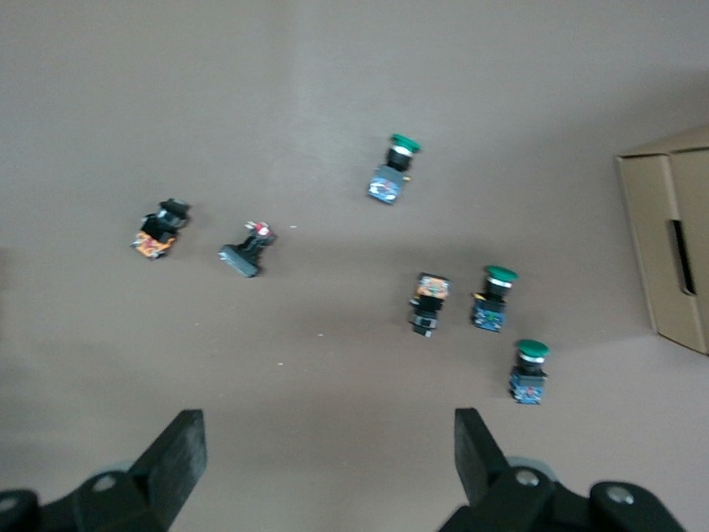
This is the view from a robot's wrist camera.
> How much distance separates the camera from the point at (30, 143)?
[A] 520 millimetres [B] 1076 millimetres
A
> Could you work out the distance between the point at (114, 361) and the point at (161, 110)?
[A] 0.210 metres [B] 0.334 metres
B
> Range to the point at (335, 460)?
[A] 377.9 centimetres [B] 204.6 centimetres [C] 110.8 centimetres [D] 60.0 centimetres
D
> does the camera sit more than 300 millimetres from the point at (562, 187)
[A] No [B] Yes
B
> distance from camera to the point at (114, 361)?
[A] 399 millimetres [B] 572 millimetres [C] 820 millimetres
B
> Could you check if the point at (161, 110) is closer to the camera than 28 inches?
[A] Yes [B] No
A
